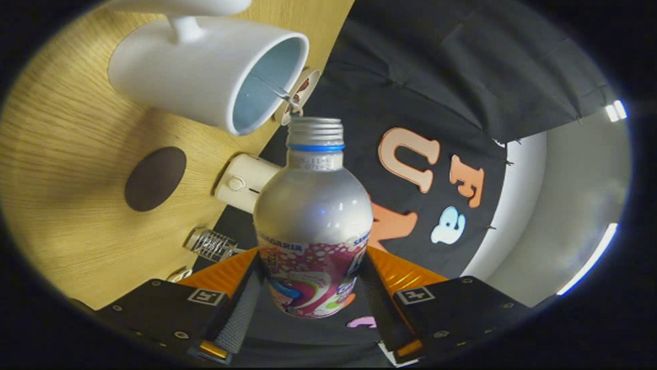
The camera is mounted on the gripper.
Question: Can I get the width of the silver bottle located at (314, 215) in millimeters?
Answer: The true width of the silver bottle located at (314, 215) is 61 millimetres.

Question: What's the depth of the small white cylinder located at (243, 183) in this frame in millimeters?
Answer: The estimated depth of the small white cylinder located at (243, 183) from the camera is 392 millimetres.

Question: Is it the white cup located at (205, 72) or the dark round coaster located at (155, 179) that's closer to the camera?
Answer: From the camera's viewpoint, the closer of the white cup located at (205, 72) and the dark round coaster located at (155, 179) is the white cup.

Question: What's the distance to the silver bottle located at (314, 215) from the camera position in millimeters?
Answer: Relative to the camera, the silver bottle located at (314, 215) sits at a depth of 96 millimetres.

